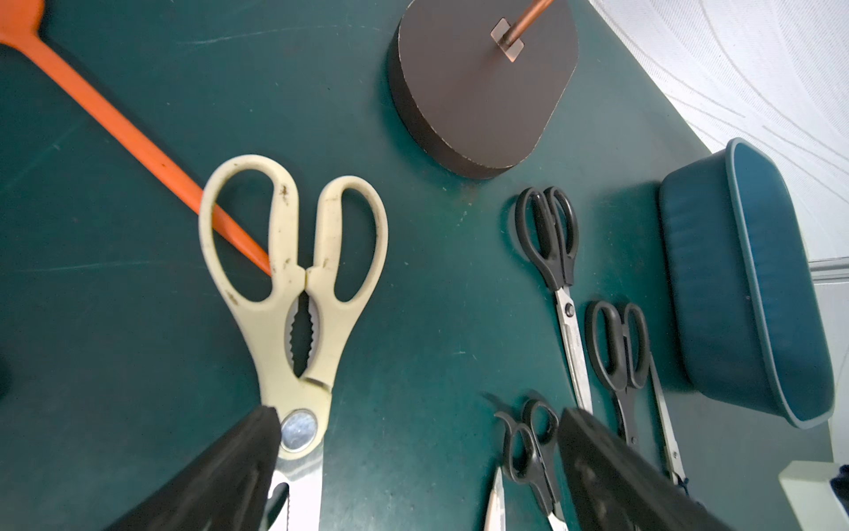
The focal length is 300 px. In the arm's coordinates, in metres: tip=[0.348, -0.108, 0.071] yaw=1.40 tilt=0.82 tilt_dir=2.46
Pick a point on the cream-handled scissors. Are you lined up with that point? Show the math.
Cream-handled scissors: at (299, 397)
Spot straight below the gripper: (363, 392)
Offset right in the picture ≈ -0.032 m
Offset up in the picture ≈ 0.003 m
Picture right, in the arm's axes = (cos(yaw), sin(yaw)) = (cos(1.40), sin(1.40)) = (0.170, 0.985)
Picture up, in the arm's axes = (-sin(yaw), cos(yaw)) = (-0.985, 0.170)
Move = offset right × picture right + offset up × picture up = -0.032 × (0.170, 0.985) + 0.003 × (-0.985, 0.170) = (-0.008, -0.031) m
Target = tip + move = (0.348, -0.108) + (-0.008, -0.031) = (0.340, -0.139) m
Length of the move = √((-0.008)² + (-0.031)²) = 0.032 m
Lined up (within 0.02 m)? 0.032 ≥ 0.02, so no
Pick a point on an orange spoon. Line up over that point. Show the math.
Orange spoon: at (157, 161)
Spot straight below the gripper: (363, 392)
Offset right in the picture ≈ -0.092 m
Offset up in the picture ≈ 0.091 m
Picture right, in the arm's axes = (cos(yaw), sin(yaw)) = (cos(1.40), sin(1.40)) = (0.170, 0.985)
Picture up, in the arm's axes = (-sin(yaw), cos(yaw)) = (-0.985, 0.170)
Move = offset right × picture right + offset up × picture up = -0.092 × (0.170, 0.985) + 0.091 × (-0.985, 0.170) = (-0.105, -0.075) m
Target = tip + move = (0.348, -0.108) + (-0.105, -0.075) = (0.243, -0.183) m
Length of the move = √((-0.105)² + (-0.075)²) = 0.129 m
Lined up to begin with (within 0.02 m)? 0.129 ≥ 0.02, so no
